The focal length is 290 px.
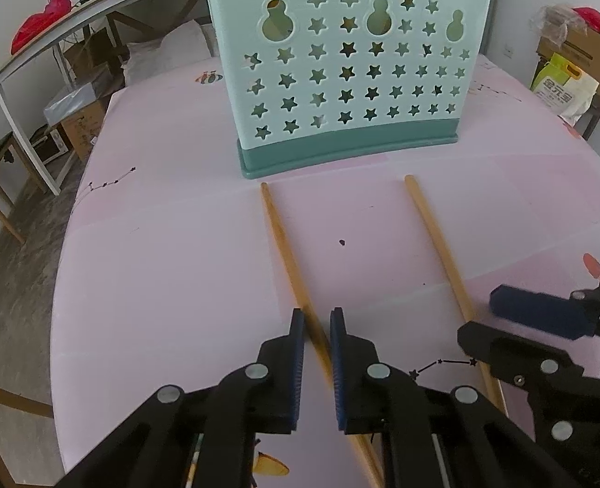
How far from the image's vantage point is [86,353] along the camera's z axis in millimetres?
124

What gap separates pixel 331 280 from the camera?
5.70 inches

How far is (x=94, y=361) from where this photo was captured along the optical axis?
0.400 feet

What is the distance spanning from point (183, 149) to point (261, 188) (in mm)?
98

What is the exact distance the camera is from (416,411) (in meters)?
0.06

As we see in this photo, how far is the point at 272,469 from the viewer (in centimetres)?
9.3

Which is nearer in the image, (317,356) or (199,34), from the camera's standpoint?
(317,356)

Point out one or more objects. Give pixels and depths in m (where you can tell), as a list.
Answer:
- utensil holder (344, 78): 0.152 m
- yellow-green bag (564, 87)

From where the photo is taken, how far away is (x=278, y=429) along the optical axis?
6.7cm

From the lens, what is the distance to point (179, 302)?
0.14 metres

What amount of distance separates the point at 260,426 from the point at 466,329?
0.306 feet

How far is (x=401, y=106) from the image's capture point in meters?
0.18

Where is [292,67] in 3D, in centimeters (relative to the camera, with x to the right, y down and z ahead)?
(-0.6, -10.0, 14.0)

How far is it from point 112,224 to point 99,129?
1.20m

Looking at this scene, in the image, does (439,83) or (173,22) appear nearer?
(439,83)

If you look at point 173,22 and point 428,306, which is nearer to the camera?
point 428,306

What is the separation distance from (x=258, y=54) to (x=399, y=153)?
5.07 inches

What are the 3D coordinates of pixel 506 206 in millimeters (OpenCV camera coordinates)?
(151, -28, 168)
